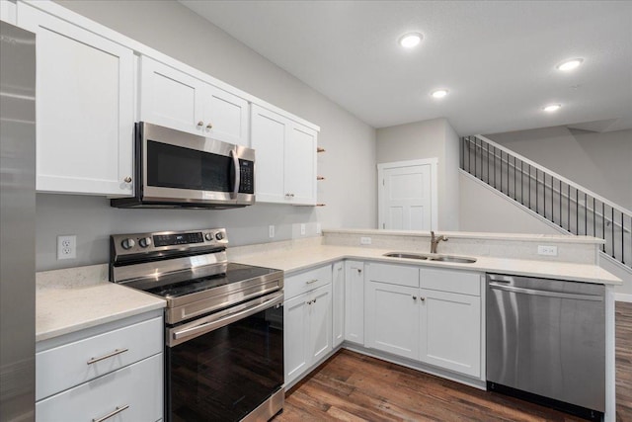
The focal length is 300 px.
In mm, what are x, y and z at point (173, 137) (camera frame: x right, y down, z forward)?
(-791, -405, 1664)

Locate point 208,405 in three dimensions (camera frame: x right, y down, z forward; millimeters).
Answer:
(-535, 972, 1500)

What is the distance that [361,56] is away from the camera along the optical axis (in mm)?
2883

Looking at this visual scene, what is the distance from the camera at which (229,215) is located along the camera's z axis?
8.09ft

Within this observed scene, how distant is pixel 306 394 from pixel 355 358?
2.34 ft

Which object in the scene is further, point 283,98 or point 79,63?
point 283,98

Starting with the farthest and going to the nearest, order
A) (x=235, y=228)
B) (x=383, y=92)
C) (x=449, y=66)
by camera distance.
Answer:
(x=383, y=92) > (x=449, y=66) > (x=235, y=228)

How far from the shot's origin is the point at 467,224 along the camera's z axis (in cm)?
578

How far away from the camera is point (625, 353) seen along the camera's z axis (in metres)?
2.86

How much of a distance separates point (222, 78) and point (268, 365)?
220cm

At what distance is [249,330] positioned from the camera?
5.74ft

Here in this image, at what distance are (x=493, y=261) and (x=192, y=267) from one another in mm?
2350

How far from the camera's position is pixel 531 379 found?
2064 millimetres

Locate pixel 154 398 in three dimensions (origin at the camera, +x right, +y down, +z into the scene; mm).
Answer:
(-713, 829, 1326)

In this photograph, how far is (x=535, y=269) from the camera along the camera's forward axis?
214 cm

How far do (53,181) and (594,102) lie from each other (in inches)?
223

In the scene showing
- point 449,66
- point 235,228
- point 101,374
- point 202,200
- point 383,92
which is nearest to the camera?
point 101,374

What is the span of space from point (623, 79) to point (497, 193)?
96.1 inches

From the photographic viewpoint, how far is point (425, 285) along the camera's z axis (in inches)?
96.5

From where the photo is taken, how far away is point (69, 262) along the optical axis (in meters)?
1.57

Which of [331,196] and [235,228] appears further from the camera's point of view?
[331,196]

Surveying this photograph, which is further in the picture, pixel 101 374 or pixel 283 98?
pixel 283 98

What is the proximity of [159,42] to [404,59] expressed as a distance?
2.16 m
